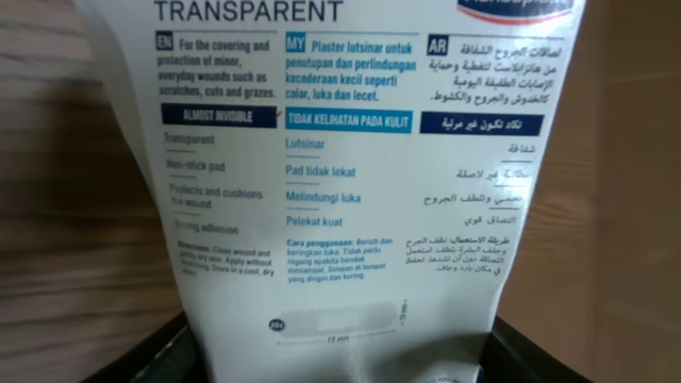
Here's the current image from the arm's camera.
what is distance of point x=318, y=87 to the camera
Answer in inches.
2.1 in

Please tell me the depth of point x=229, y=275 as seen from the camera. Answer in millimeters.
64 mm

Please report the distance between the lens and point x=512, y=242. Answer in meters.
0.064 m

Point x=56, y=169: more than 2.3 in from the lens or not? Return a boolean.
true

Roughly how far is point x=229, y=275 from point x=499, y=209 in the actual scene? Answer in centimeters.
5.1 cm

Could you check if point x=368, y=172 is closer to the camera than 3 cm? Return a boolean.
false

